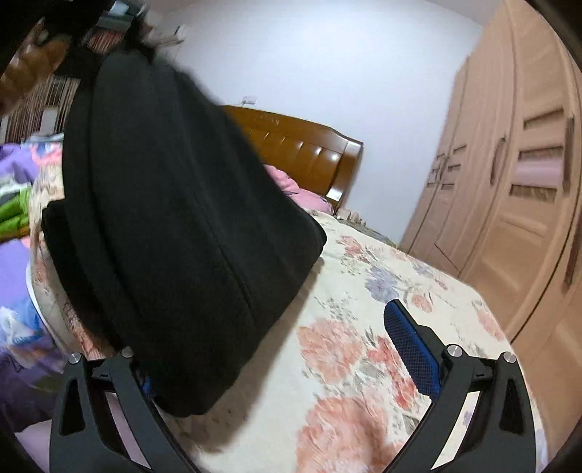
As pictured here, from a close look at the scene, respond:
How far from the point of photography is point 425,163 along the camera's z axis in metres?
1.559

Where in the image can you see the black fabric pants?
(175, 226)

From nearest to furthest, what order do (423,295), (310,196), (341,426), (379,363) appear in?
1. (341,426)
2. (379,363)
3. (423,295)
4. (310,196)

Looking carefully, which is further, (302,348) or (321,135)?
(321,135)

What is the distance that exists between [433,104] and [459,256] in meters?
1.546

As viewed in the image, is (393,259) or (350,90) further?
(350,90)

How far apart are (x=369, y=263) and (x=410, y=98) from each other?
6.207 ft

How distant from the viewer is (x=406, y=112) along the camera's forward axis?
150.6cm

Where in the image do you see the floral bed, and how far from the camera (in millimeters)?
(364, 328), 222 millimeters

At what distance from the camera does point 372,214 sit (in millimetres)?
1828

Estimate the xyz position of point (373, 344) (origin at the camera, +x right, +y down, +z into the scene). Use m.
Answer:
(0.082, 0.103, 0.199)

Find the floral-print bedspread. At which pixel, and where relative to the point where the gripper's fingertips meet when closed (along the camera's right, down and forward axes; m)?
(364, 346), offset (0.069, 0.065, 0.067)

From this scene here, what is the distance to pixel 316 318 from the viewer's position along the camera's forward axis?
217 mm

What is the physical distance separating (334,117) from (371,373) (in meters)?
2.005

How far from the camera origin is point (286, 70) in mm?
1747

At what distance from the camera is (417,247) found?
1275 mm

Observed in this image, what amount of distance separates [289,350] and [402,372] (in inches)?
4.46

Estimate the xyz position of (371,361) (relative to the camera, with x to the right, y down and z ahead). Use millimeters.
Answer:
(73, 110, 178)

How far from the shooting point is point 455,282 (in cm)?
46.1

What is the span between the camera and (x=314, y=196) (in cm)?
156.8
